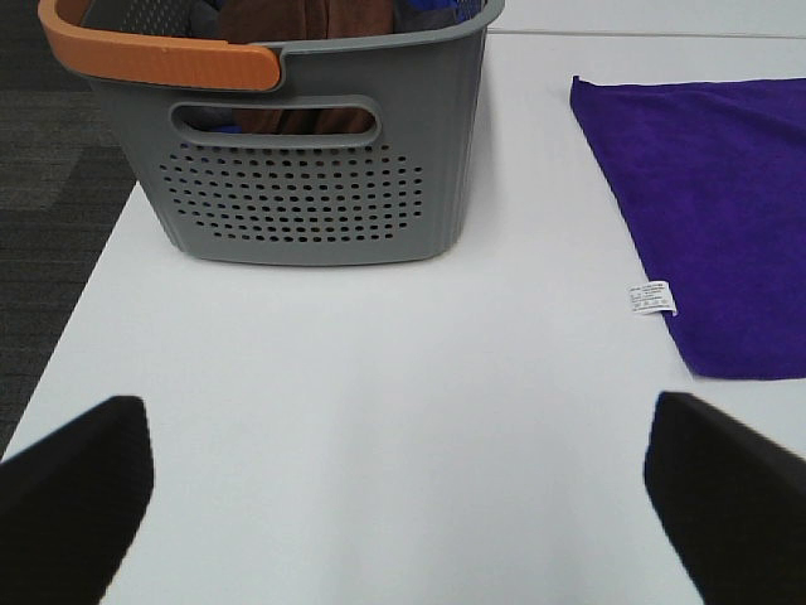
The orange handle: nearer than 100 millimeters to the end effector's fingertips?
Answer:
nope
